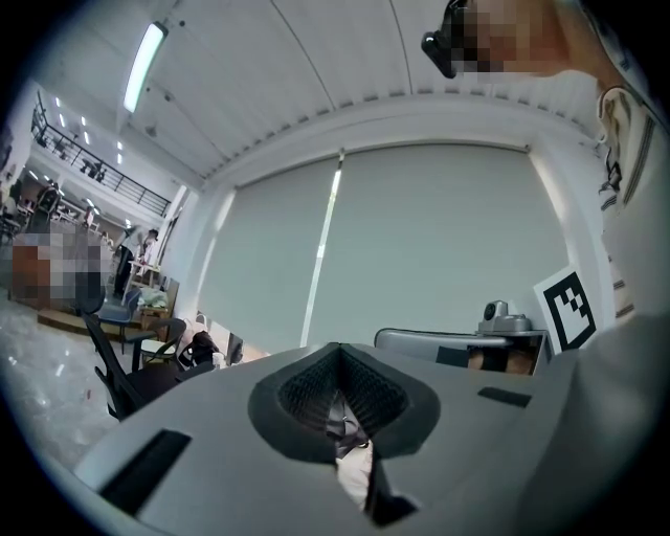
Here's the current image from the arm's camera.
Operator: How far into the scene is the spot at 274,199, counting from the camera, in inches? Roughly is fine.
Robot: Approximately 58 in
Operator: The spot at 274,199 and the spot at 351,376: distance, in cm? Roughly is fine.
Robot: Approximately 170 cm
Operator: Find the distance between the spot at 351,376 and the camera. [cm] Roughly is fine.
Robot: Approximately 9 cm
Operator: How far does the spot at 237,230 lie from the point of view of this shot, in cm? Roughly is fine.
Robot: Approximately 161 cm
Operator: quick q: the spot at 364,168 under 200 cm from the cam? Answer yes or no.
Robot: Yes
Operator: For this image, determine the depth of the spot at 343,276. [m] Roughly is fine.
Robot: Approximately 0.97 m
